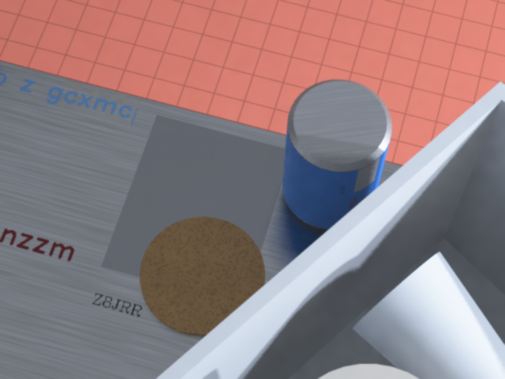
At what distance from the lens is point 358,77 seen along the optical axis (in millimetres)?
2034

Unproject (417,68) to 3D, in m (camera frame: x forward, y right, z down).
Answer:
(2.044, 0.288, -0.211)

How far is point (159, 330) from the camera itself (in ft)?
2.870

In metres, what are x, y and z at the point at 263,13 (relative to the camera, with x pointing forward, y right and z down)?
(2.087, 0.019, -0.312)

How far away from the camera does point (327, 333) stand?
0.843m

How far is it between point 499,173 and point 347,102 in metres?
0.124

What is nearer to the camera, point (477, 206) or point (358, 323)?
point (358, 323)

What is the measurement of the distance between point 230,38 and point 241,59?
4.8cm

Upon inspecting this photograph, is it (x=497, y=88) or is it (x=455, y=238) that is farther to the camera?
(x=455, y=238)

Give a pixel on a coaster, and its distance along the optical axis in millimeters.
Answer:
[200,273], 890 millimeters

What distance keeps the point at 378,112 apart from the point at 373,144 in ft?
0.086

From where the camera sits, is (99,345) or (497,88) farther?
(99,345)

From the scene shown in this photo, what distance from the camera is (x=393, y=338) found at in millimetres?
700

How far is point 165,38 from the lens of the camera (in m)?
2.063

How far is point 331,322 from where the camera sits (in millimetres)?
822

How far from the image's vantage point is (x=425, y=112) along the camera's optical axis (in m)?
2.007

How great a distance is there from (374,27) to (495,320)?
4.137 ft

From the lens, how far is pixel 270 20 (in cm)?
208.2
